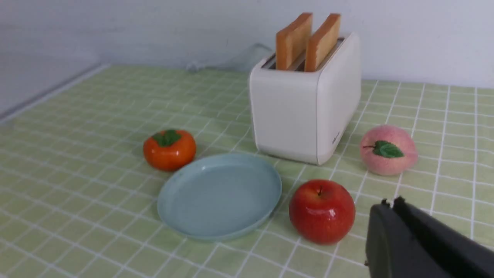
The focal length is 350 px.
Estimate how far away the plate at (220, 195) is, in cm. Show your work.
Real size ≈ 18.7 cm
Opposite edges: (157, 208), (281, 187)
Size in pixels = √((281 − 157)² + (208 − 187)²) = 126 px
Depth = focal length × real size ÷ size in pixels = 350 × 18.7 ÷ 126 = 51.9 cm
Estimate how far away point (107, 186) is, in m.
0.605
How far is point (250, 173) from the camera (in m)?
0.576
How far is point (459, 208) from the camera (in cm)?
46.4
